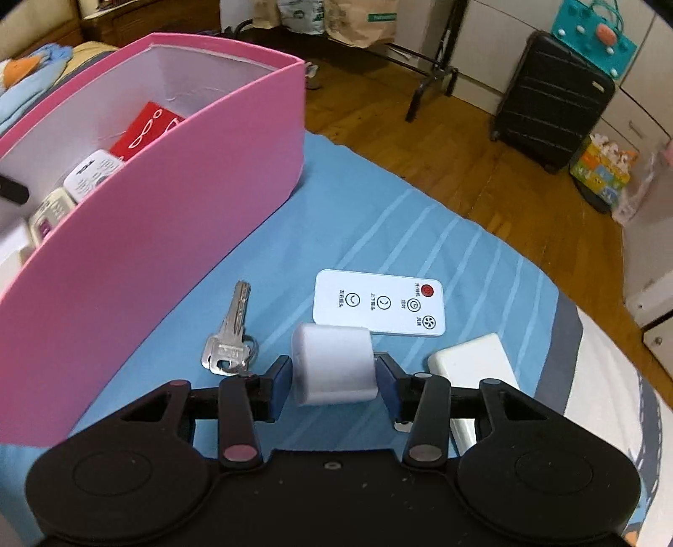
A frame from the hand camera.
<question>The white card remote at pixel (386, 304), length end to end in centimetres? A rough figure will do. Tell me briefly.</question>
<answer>Estimated 9 cm.</answer>
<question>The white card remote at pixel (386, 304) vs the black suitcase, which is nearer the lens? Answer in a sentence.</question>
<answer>It's the white card remote.</answer>
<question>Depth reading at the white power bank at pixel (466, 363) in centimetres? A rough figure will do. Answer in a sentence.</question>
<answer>The white power bank at pixel (466, 363) sits about 17 cm away.</answer>
